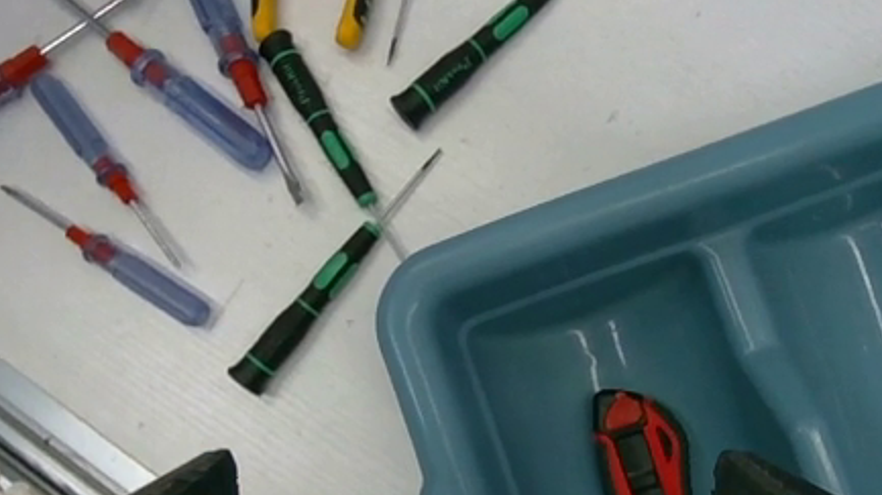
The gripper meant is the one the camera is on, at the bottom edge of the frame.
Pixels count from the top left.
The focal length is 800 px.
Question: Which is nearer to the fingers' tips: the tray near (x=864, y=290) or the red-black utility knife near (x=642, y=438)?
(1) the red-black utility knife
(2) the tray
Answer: 1

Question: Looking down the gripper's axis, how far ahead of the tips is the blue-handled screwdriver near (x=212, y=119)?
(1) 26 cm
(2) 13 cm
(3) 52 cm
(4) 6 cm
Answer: 1

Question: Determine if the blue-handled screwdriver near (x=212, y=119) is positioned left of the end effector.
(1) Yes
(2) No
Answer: 1

